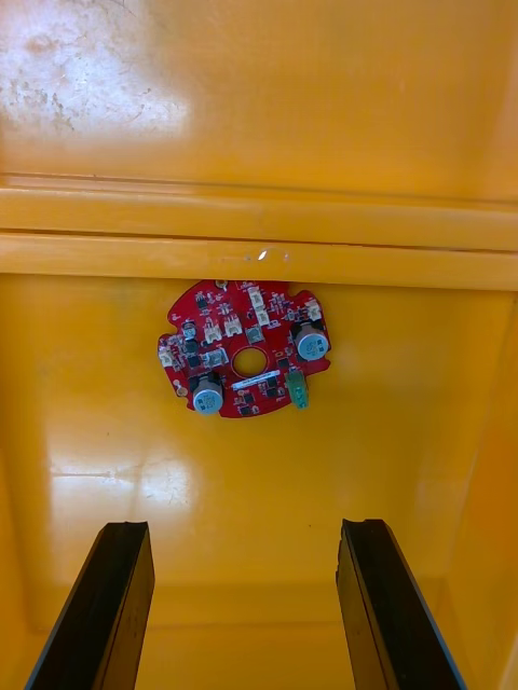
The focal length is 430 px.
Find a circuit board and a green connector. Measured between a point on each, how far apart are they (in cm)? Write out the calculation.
Circuit board: pixel (210, 327), depth ≈ 22.5 cm
Green connector: pixel (296, 384), depth ≈ 23.6 cm
Difference in the image plane ≈ 5.6 cm
Depth difference = 23.6 - 22.5 = 1.1 cm
Straight-line distance = √(difference in the image plane² + depth difference²) = √(5.6² + 1.1²) = 5.7 cm
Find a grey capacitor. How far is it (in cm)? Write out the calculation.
Position in the image: (310, 343)
Opposite edges: (297, 335), (325, 353)
Apparent size = √((325 - 297)² + (353 - 335)²) = 33 px
Actual size ≈ 1.8 cm
Distance = focal length · actual size / apparent size = 430 · 1.8 / 33 = 23.5 cm
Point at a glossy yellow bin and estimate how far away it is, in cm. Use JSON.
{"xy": [393, 168], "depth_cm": 21.6}
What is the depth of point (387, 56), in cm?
19.9
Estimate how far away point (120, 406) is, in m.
0.25
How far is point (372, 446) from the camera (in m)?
0.27
